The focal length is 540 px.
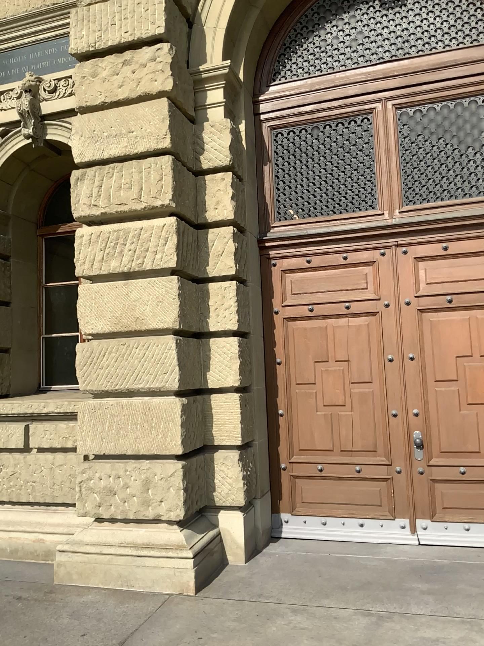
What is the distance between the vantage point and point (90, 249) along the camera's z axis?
458cm

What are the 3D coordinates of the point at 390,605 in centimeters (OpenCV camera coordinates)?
(104, 201, 373)

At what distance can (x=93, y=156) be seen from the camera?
15.3ft

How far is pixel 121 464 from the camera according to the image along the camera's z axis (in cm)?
444

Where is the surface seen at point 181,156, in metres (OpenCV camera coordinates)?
(-0.53, -1.42, 4.80)

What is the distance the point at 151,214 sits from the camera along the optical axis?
4.59 meters

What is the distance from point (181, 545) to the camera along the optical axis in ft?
13.5

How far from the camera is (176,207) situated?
15.6 feet

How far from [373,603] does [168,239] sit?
3209mm

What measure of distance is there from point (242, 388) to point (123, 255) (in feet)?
5.24

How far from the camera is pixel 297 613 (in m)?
3.62

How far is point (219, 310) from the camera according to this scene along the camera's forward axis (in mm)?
4789

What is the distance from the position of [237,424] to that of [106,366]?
128cm

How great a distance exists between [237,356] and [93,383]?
1.27 metres

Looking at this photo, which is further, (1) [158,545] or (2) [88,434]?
(2) [88,434]

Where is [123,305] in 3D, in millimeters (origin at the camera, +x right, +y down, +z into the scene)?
(-990, -90, 4531)

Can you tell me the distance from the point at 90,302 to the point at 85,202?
87cm

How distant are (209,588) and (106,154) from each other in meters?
3.70

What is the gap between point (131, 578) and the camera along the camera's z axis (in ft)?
13.6
